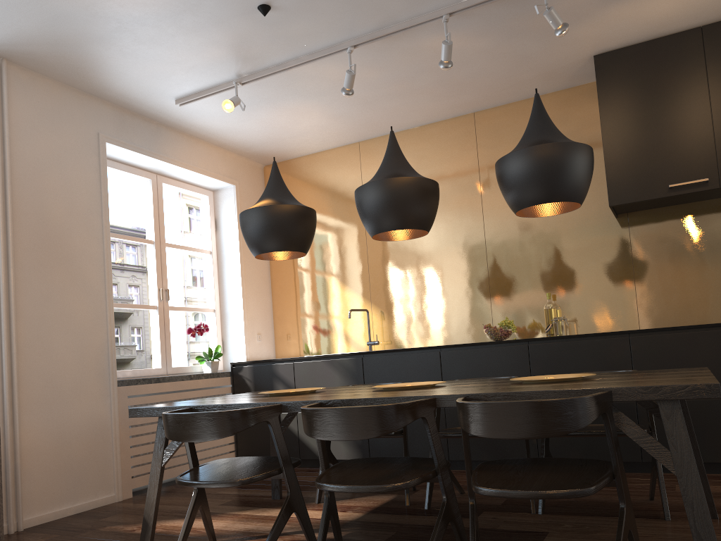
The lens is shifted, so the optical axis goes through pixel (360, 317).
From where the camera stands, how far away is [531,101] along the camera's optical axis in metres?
4.91

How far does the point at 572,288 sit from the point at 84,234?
3522 millimetres

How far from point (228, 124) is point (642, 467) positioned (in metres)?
3.92

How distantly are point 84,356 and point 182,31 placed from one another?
2111 mm

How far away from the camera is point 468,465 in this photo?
7.26 ft

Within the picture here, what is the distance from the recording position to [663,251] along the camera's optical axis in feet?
14.6

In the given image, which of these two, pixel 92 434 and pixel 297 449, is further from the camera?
pixel 297 449

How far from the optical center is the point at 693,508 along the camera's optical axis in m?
1.93

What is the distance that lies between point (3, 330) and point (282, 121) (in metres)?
2.62

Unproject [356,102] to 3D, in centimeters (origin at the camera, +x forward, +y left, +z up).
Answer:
(476, 3, 164)

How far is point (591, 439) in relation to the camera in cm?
398

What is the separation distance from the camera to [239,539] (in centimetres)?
304

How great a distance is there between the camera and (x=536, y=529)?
284 centimetres

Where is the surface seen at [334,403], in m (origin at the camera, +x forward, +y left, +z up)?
(2.49, 0.10, -0.35)

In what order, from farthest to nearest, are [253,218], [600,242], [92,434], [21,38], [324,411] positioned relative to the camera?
[600,242], [92,434], [21,38], [253,218], [324,411]

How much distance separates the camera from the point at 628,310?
14.9 ft

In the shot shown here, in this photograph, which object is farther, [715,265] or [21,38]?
[715,265]

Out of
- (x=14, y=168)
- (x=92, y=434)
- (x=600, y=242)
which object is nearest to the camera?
(x=14, y=168)

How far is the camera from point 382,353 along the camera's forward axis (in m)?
4.70

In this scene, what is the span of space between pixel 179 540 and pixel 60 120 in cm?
292

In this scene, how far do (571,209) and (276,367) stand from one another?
9.86ft

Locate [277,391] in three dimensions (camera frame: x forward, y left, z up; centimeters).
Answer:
(340, 45, -40)

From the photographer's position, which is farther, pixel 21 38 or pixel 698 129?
pixel 698 129
